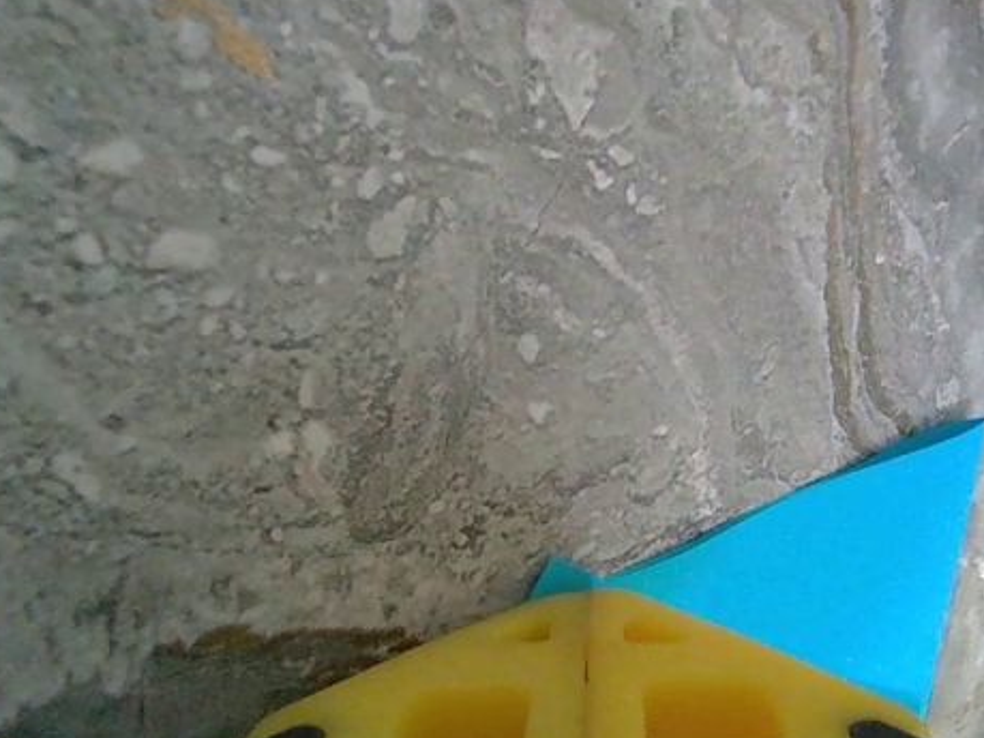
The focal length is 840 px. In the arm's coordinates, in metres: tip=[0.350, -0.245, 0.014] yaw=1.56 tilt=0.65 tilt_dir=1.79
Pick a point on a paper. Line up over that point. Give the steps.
Paper: pixel (835, 554)
Going straight down, the gripper lands at: (571, 630)
Error right in the picture ≈ 0.046 m
Error up in the picture ≈ -0.009 m (as if seen from straight overhead; perspective puts the point's pixel above the landing spot)
Picture right, in the arm's axes = (cos(yaw), sin(yaw)) = (cos(1.56), sin(1.56)) = (0.011, 1.000)
Picture up, in the arm's axes = (-sin(yaw), cos(yaw)) = (-1.000, 0.011)
Move = error right × picture right + error up × picture up = 0.046 × (0.011, 1.000) + (-0.009) × (-1.000, 0.011) = (0.010, 0.046) m
Target = tip + move = (0.350, -0.245) + (0.010, 0.046) = (0.360, -0.199) m
Distance to move = √(0.010² + 0.046²) = 0.047 m
Lined up already (within 0.02 m)? 0.047 ≥ 0.02, so no
